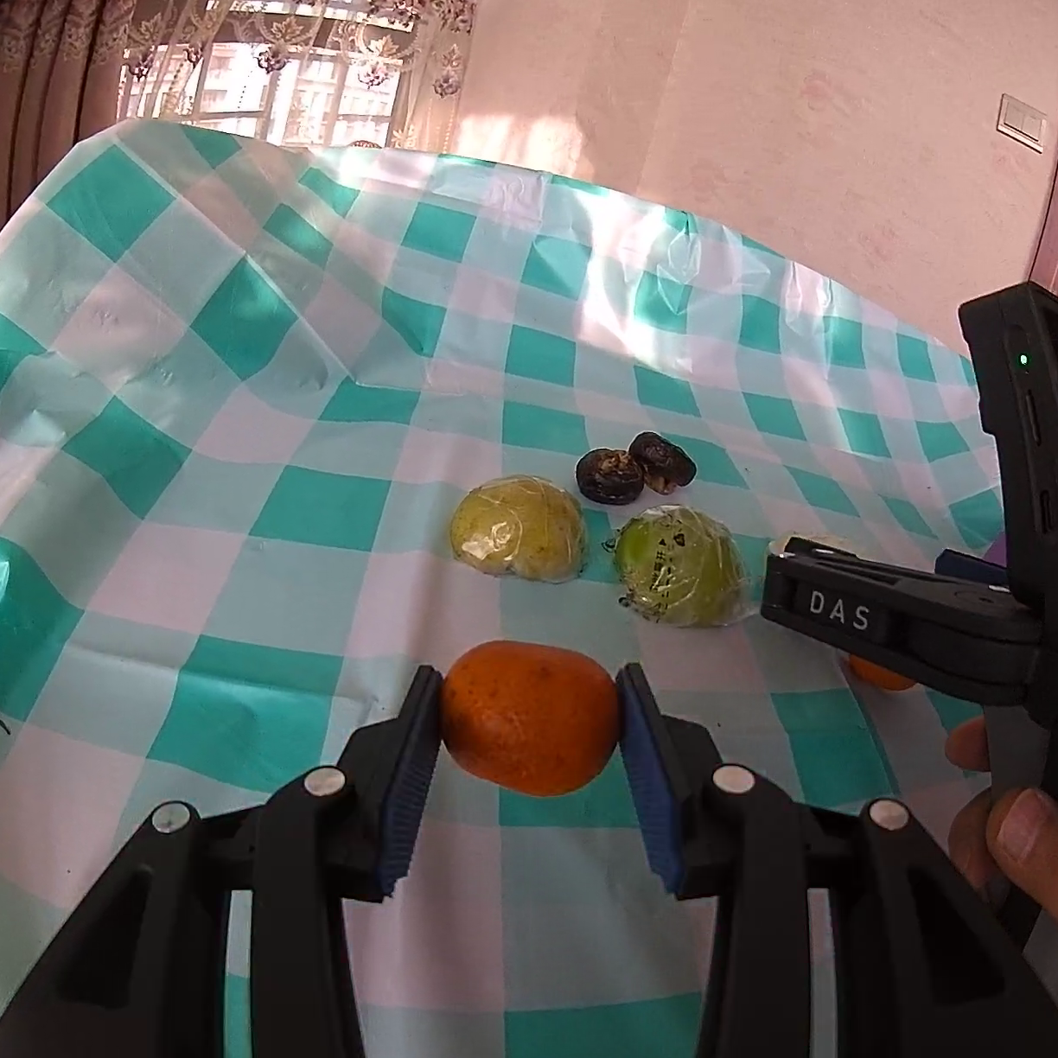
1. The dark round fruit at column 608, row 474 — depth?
277 mm
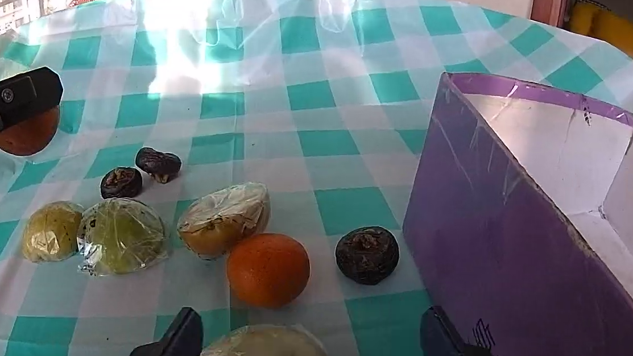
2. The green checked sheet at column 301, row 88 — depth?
443 mm
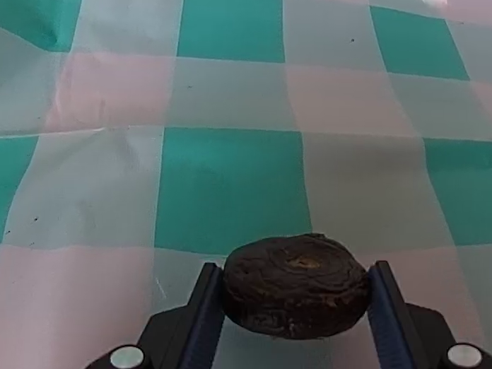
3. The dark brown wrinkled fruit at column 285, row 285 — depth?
109 mm
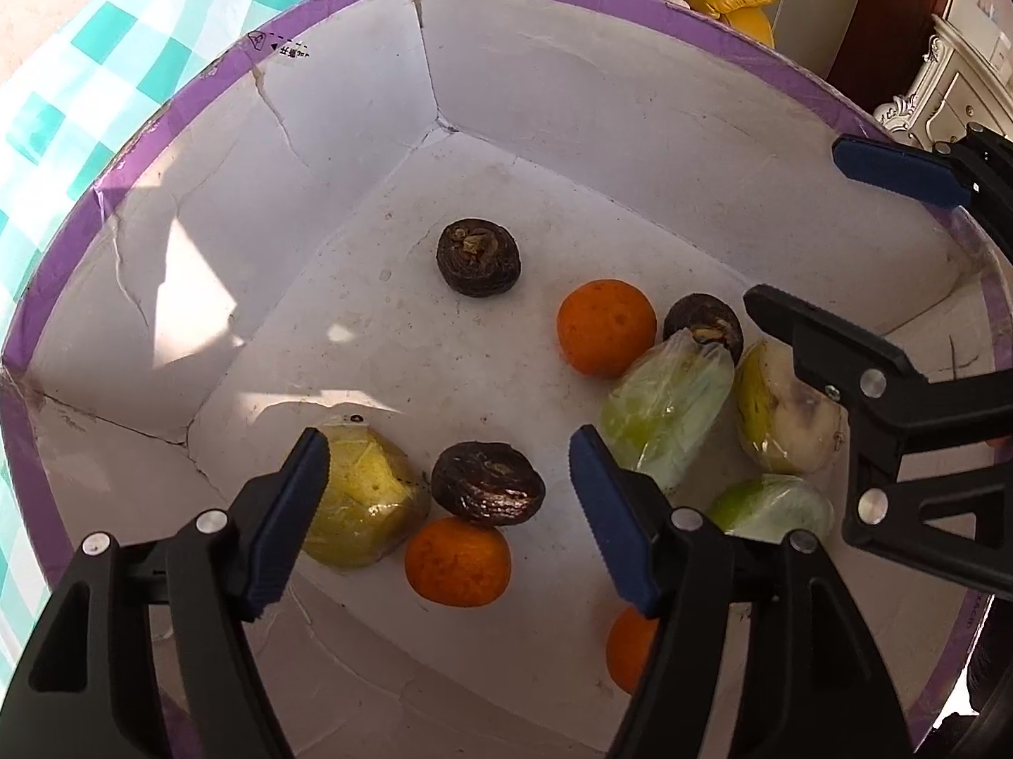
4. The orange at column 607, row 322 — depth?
157 mm
